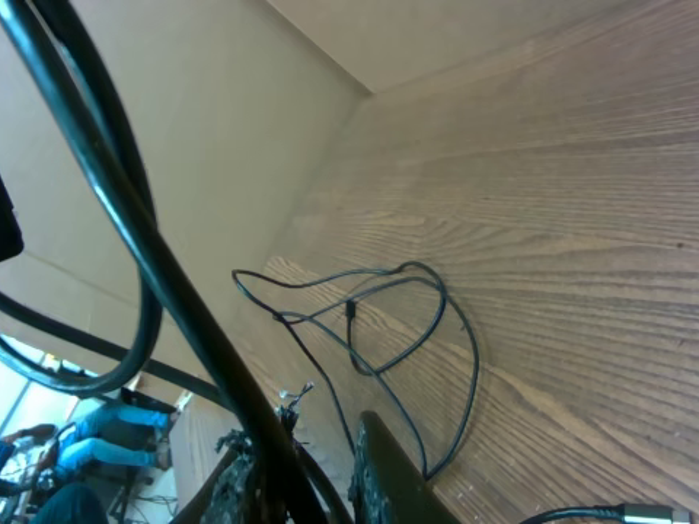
Could you work out the distance between the surface at (232, 382) and the surface at (605, 315), in cm? Reply in plain English.
Answer:
They're about 31.7 cm apart.
Could you work out the distance between the surface at (325, 197) and the surface at (305, 163), in cm? Reply in plain English.
Answer:
They're about 15.1 cm apart.
Could you work out the distance between the surface at (511, 501) and the surface at (494, 98), in cm? Reply in plain English.
Answer:
They're about 44.9 cm apart.
20 cm: is the surface at (511, 501) farther than that from the camera?
Answer:
Yes.
Is the surface at (605, 315) nearer than 78 cm to the camera or not?
Answer:
Yes.
How far does the camera sit from the surface at (494, 98), in cm? Reply in plain English.
Answer:
Approximately 57.9 cm.
the camera and the surface at (325, 197) less than 50 cm apart?
Answer:
No.
Compute the depth of the surface at (72, 454) in camera coordinates. Measure in cm. Reply in plain English.
Answer:
Roughly 296.9 cm from the viewpoint.
